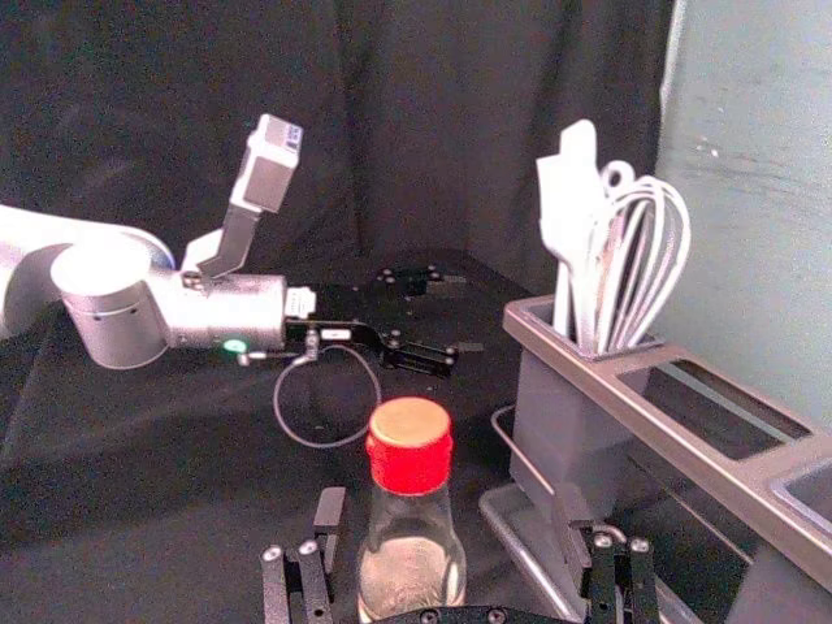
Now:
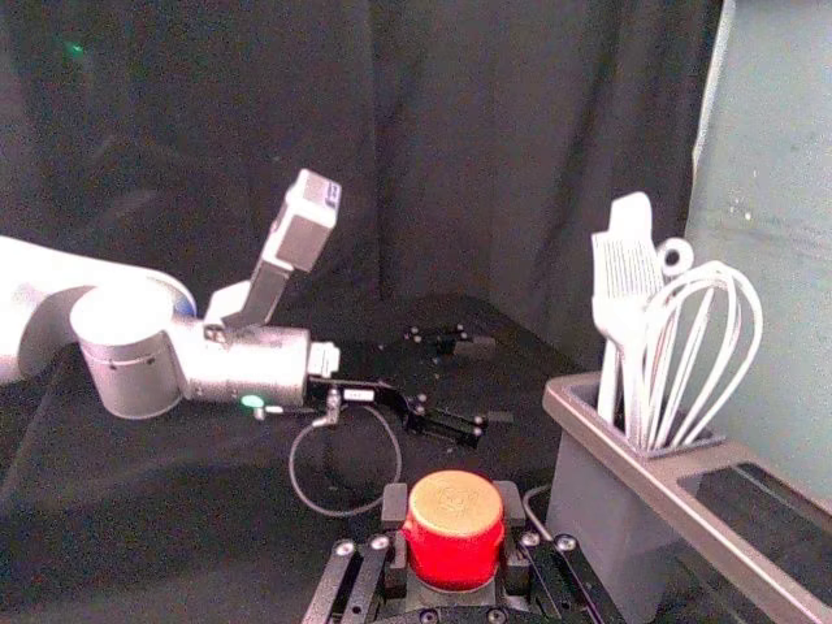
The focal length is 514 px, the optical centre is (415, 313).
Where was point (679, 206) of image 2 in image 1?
[648, 147]
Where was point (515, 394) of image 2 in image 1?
[492, 336]
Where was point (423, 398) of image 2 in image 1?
[396, 333]
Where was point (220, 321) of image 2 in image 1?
[196, 268]
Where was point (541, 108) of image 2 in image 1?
[508, 55]
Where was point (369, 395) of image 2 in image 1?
[346, 334]
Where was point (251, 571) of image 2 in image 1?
[246, 502]
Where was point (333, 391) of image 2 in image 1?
[311, 332]
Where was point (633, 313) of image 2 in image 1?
[578, 233]
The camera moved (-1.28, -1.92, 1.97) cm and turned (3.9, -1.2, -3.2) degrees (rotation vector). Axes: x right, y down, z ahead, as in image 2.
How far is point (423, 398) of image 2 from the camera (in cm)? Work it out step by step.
Same point in image 1: (396, 333)
Lens distortion: small
With the camera's turn undone = (396, 333) rotated by (-3.9, 1.2, 3.2) degrees = (405, 367)
Disparity in y = 367 - 398 = -31 px
Pixels from centre = 367 - 313 = 54 px
Depth = (focal length * move down - pixels from centre * move ahead) / disparity = (514 * (-1.92) - 54 * 1.97) / (-31) = (-986.88 - 106.38) / (-31) = -1093.26 / (-31) = 35.3 cm
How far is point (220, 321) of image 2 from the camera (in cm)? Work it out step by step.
Same point in image 1: (196, 268)
Lens distortion: small
With the camera's turn undone = (196, 268) rotated by (-3.9, 1.2, 3.2) degrees = (211, 292)
Disparity in y = 292 - 321 = -29 px
Pixels from centre = 292 - 313 = -21 px
Depth = (focal length * move down - pixels from centre * move ahead) / disparity = (514 * (-1.92) - (-21) * 1.97) / (-29) = (-986.88 - (-41.37)) / (-29) = -945.51 / (-29) = 32.6 cm
